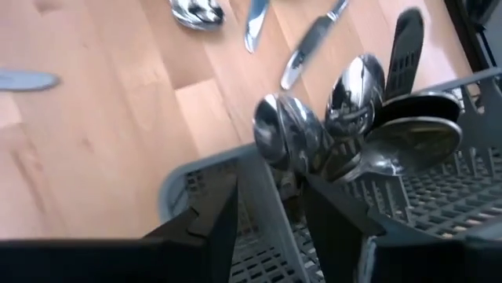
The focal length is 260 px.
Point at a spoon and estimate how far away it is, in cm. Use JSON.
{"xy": [199, 14], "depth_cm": 25.6}
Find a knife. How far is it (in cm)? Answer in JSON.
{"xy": [311, 42], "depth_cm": 29.9}
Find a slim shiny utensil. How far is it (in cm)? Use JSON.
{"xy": [18, 81], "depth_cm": 23.9}
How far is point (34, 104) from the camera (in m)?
0.242
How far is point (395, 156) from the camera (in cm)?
16.5
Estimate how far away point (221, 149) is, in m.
0.271
